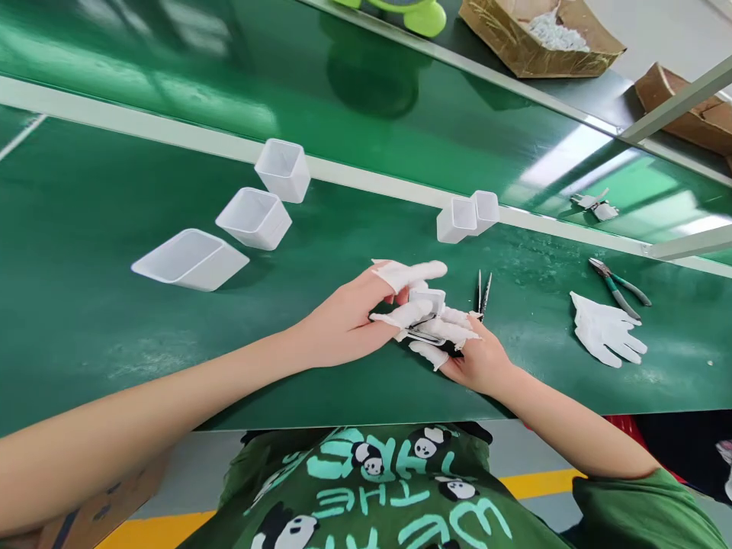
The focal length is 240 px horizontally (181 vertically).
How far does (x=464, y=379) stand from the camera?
21.2cm

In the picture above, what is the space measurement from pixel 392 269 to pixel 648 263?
538mm

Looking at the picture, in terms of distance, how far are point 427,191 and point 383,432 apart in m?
0.399

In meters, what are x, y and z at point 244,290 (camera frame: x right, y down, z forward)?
(-0.118, 0.022, 0.292)

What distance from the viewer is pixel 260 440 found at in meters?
0.381

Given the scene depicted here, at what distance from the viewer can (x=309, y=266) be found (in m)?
0.295

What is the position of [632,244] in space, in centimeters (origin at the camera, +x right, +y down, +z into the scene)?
(52.0, -8.1, 34.5)

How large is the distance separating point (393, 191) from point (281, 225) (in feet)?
0.473

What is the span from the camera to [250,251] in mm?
304

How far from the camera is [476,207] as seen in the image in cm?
27.2

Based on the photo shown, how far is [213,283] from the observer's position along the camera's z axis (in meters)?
0.270

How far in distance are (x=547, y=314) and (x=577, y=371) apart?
110 millimetres

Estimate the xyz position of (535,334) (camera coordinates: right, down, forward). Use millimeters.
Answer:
(228, 110, 274)

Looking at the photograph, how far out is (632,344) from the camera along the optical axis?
0.267m

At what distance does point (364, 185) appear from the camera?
0.320 meters

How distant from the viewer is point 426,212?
33.0cm
